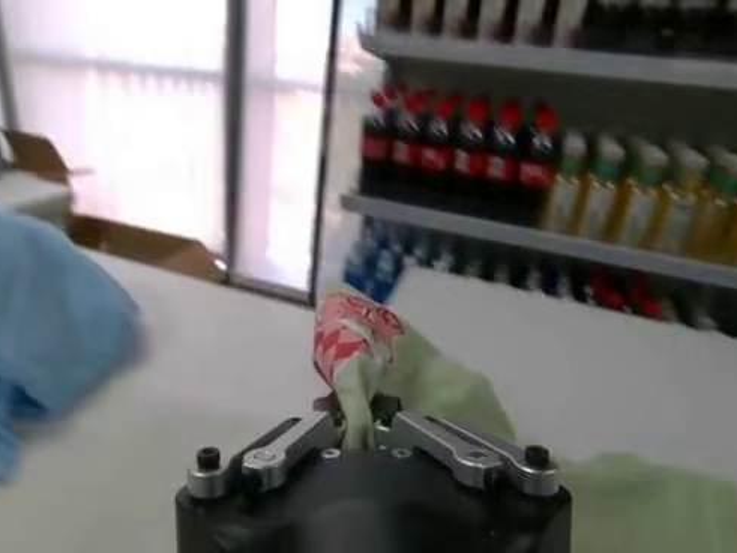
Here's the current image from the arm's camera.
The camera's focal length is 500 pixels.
The camera is separated from the spot at pixel <282, 80> by 1.8 m.
Between the spot at pixel <697, 417> and the spot at pixel <485, 93>, the one closer to the camera is the spot at pixel <697, 417>.
For the spot at pixel <563, 169> versus the spot at pixel <74, 71>, closer to the camera is the spot at pixel <563, 169>.
Measured from the camera, the spot at pixel <105, 32> is 1.9 m away.
The distance from the spot at pixel <282, 80> to the spot at pixel <563, 169> is 1.1 m.
The spot at pixel <113, 334> has a depth from the camera of 0.4 m.
